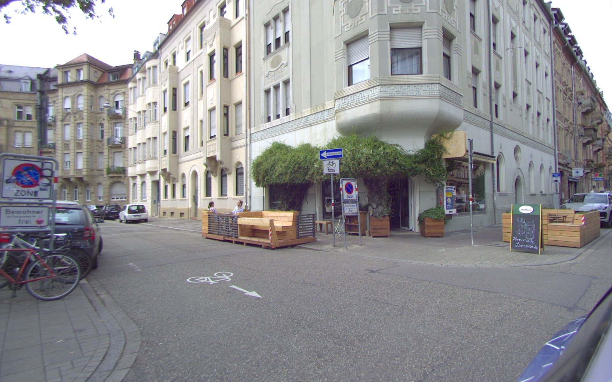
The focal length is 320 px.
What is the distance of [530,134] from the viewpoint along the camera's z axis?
20.5 m

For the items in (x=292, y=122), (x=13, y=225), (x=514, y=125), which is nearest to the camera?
(x=13, y=225)

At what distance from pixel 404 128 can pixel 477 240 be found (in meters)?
4.33

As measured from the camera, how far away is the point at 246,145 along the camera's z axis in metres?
18.8

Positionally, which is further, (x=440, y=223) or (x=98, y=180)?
(x=98, y=180)

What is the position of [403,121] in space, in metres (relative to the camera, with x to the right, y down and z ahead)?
(3.52, -2.22, 11.01)

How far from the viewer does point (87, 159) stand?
40.4 metres

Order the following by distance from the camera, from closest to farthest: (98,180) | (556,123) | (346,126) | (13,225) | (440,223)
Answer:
(13,225)
(440,223)
(346,126)
(556,123)
(98,180)

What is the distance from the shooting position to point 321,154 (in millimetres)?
9846

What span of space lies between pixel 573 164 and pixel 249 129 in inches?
1220

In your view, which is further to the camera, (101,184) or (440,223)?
(101,184)

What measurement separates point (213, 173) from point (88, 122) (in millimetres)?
29301

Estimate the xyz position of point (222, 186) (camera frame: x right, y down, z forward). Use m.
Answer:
(-5.45, -0.09, 21.58)

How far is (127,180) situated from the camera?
39.8 m

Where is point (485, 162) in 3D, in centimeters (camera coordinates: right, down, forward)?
(900, -119, 1550)

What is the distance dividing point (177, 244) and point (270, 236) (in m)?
3.44

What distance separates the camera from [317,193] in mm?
14297

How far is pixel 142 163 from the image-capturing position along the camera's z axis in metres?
34.4

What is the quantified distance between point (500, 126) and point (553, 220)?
7331 millimetres

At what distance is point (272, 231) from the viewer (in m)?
9.75

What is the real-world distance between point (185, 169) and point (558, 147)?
30680mm

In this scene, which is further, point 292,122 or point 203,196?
point 203,196

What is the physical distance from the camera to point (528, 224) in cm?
837
